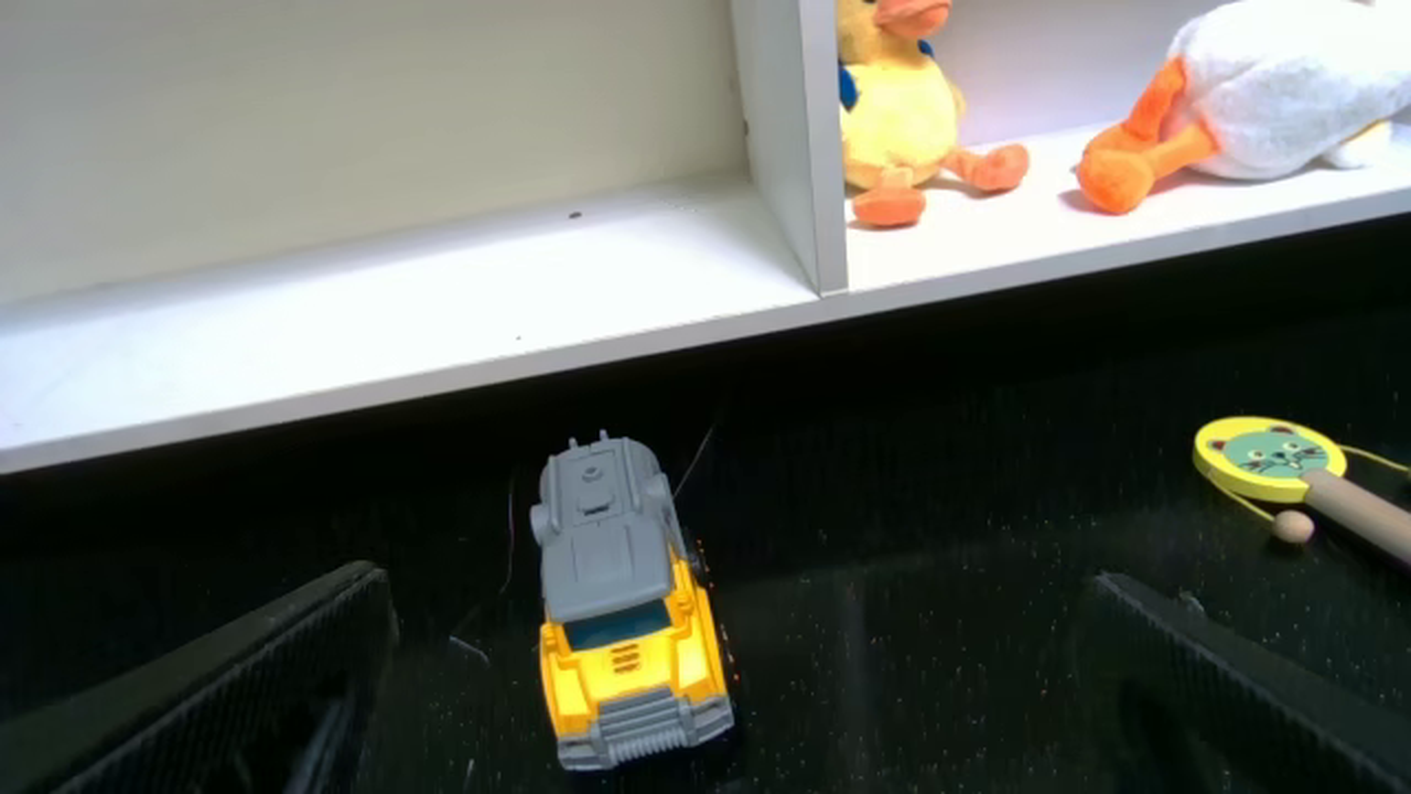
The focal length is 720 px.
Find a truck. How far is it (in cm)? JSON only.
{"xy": [629, 640], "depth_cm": 21.8}
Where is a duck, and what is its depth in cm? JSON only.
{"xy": [905, 102], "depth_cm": 33.8}
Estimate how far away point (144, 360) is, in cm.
35.4
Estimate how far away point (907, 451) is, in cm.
35.5
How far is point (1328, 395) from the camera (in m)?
0.336
